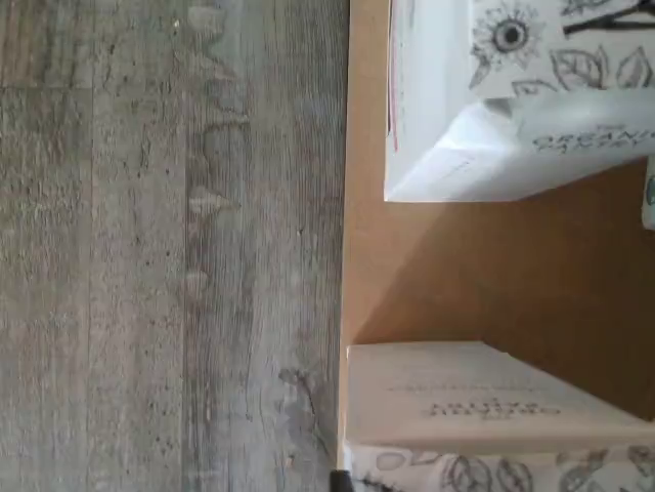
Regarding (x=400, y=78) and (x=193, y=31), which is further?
(x=193, y=31)

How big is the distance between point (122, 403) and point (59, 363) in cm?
4.3

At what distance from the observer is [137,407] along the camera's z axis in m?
0.367

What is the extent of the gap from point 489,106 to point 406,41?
94 mm

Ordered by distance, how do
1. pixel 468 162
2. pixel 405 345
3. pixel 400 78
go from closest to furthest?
pixel 468 162
pixel 400 78
pixel 405 345

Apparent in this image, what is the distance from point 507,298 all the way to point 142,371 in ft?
0.703

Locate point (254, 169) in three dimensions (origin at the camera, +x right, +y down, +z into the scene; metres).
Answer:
(-0.050, -0.053, 0.372)

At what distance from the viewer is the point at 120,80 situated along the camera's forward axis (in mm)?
369

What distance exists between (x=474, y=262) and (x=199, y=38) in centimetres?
21.2

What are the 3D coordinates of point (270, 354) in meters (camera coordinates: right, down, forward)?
(-0.040, 0.058, 0.372)

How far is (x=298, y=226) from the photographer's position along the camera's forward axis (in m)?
0.373

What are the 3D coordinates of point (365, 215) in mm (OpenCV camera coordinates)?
(15, -20, 304)

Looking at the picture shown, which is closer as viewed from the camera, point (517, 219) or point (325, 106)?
point (517, 219)

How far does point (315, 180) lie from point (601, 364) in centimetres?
18.6

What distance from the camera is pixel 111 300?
367mm

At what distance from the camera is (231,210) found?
371 mm

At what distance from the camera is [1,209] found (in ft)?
1.197

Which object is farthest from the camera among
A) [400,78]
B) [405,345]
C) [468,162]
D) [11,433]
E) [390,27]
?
[11,433]

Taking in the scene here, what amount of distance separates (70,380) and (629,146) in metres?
0.329

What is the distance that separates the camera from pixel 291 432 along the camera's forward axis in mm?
372

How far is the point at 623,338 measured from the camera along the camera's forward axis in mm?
300

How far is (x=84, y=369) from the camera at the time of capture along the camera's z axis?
1.200ft
